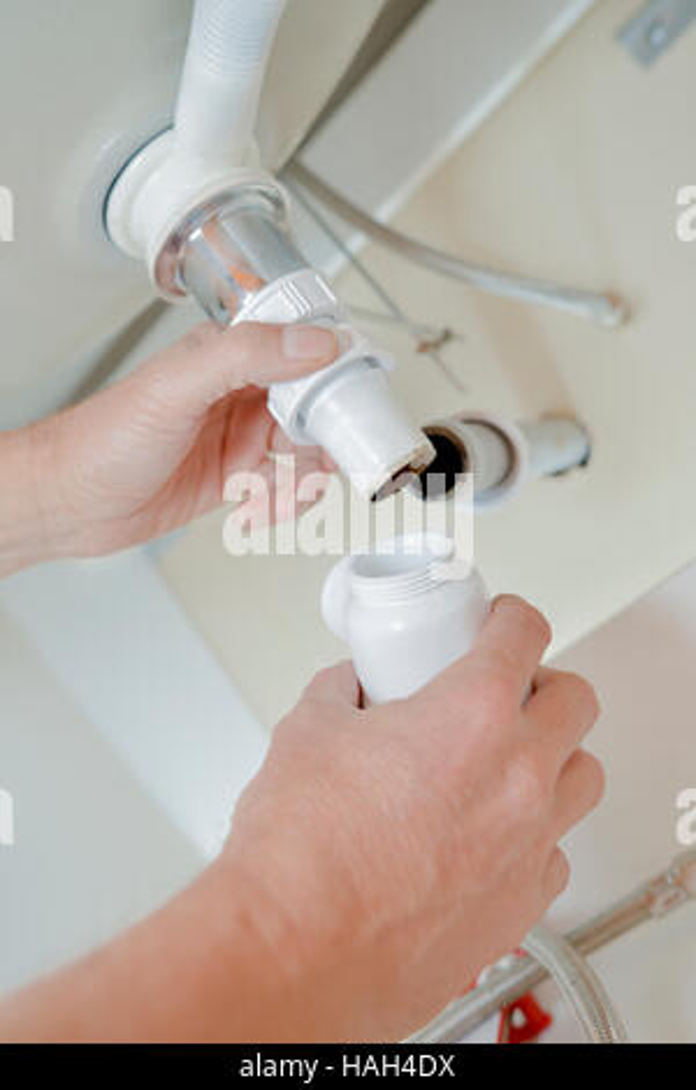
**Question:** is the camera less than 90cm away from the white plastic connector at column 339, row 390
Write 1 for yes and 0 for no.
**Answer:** 1

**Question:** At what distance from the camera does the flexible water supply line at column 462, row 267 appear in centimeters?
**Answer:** 76.2cm

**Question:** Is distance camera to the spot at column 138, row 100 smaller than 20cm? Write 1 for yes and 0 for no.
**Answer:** 0

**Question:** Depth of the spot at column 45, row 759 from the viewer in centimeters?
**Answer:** 87.4cm

